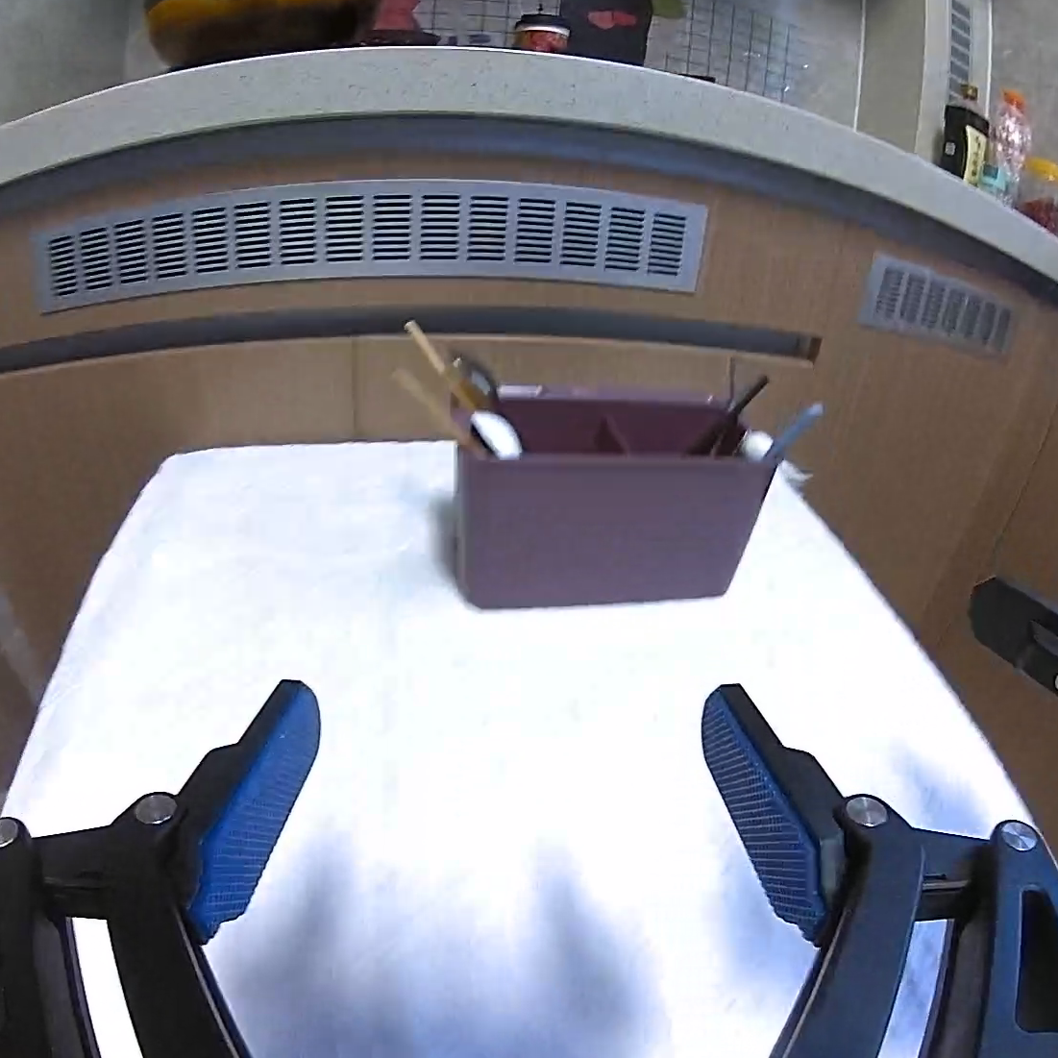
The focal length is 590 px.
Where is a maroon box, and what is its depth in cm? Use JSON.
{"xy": [599, 515], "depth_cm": 31.5}
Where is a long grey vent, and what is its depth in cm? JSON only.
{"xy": [486, 229], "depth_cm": 42.4}
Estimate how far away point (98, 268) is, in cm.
38.2
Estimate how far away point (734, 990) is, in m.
0.170
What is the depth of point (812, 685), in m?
0.308
